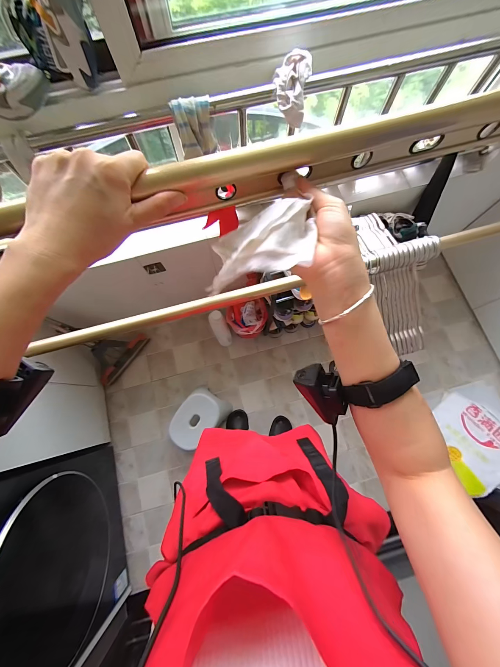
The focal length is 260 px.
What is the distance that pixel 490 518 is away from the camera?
3.751ft

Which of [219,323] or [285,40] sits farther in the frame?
[219,323]

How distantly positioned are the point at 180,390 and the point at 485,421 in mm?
1452

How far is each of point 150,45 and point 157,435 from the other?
4.807 ft

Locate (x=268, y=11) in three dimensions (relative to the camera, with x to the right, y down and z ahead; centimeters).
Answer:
(3.8, -66.9, 53.5)

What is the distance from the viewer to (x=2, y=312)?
0.596ft

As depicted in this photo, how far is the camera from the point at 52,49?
1.503 feet

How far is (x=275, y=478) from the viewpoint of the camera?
15.86 inches

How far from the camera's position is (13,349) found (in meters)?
0.192

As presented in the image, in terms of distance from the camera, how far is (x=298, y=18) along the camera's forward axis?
571mm

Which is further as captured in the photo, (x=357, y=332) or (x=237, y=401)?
(x=237, y=401)

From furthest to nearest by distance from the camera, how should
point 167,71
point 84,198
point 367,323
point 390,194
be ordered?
point 390,194 > point 167,71 > point 367,323 > point 84,198

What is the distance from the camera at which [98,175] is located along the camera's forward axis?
0.614 ft

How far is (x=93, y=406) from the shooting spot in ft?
4.255

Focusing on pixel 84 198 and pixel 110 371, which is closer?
pixel 84 198

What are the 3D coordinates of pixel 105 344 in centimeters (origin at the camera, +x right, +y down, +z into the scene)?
(-73.5, 5.5, 130.8)

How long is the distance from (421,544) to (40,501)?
1.573 meters

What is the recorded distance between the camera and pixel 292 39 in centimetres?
60.5

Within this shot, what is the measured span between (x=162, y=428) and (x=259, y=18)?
5.059 feet

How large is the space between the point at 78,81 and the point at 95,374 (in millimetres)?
1374

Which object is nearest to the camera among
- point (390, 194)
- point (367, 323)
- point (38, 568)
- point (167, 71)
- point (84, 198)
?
point (84, 198)

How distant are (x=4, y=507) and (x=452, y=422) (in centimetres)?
166.3

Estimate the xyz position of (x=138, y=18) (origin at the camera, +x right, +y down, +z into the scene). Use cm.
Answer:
(-20.8, -58.8, 48.1)
